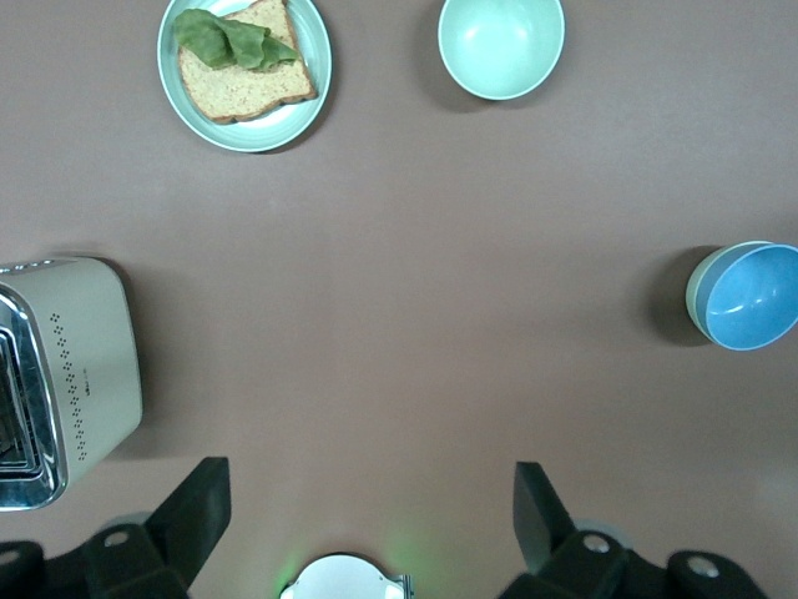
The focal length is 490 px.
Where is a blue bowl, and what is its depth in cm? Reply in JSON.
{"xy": [752, 295], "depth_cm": 60.5}
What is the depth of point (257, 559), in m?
0.73
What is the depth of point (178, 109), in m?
0.56
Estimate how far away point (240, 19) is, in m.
0.54
